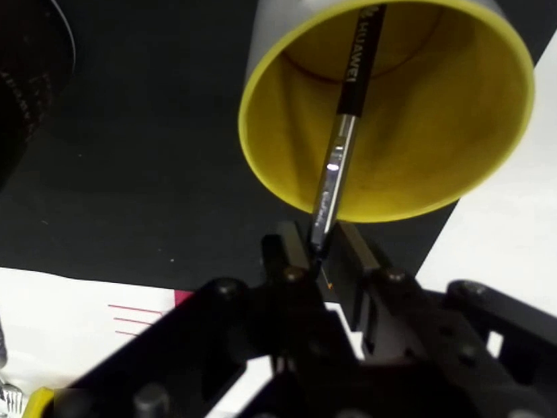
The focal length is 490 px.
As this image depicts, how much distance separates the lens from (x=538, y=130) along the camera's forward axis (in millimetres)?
277

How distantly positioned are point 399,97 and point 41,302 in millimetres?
395

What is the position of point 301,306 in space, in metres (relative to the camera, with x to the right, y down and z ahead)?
(0.005, 0.022, 0.113)

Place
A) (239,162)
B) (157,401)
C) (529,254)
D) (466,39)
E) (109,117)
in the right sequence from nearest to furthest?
(157,401) < (466,39) < (109,117) < (239,162) < (529,254)

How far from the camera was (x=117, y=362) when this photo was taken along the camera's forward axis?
0.091 m

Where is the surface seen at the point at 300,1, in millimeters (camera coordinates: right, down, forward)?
(6, -58, 135)

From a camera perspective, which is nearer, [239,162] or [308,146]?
[308,146]

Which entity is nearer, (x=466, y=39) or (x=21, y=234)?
(x=466, y=39)

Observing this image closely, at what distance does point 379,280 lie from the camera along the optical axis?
0.130 metres

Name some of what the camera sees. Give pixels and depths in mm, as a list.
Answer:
- slim pen (334, 168): 163 mm

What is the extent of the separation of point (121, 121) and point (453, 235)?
0.763 ft

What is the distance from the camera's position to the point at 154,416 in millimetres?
82

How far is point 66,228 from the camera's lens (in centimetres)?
36.0

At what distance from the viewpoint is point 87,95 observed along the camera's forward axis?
0.266 metres

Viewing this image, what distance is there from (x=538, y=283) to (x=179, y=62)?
1.012 feet

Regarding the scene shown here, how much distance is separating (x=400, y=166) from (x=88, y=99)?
17.9 cm

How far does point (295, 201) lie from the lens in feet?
0.591

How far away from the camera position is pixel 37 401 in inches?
24.62
